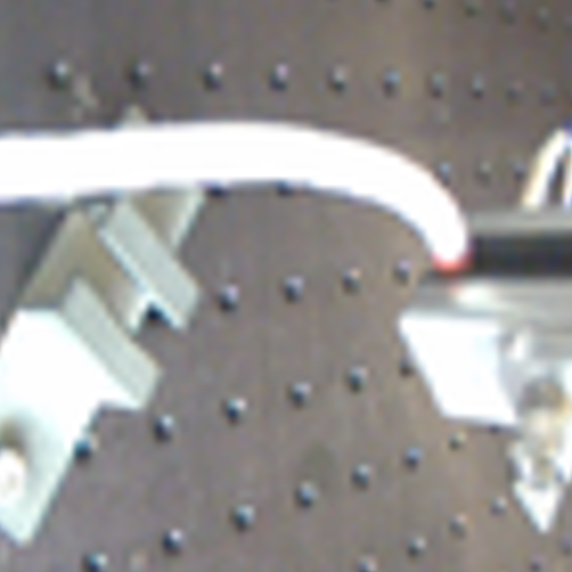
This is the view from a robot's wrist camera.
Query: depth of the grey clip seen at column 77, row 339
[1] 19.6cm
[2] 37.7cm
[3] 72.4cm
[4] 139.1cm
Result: [1] 19.6cm
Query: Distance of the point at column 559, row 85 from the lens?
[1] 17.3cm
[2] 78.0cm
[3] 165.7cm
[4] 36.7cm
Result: [4] 36.7cm
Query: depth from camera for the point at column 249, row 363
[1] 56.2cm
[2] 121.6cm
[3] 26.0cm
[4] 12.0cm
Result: [3] 26.0cm
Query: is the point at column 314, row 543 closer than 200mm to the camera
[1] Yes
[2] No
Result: [2] No
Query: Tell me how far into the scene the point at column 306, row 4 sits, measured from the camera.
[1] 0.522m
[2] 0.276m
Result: [2] 0.276m
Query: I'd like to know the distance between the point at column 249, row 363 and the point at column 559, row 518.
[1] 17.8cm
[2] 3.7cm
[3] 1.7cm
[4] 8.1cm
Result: [1] 17.8cm
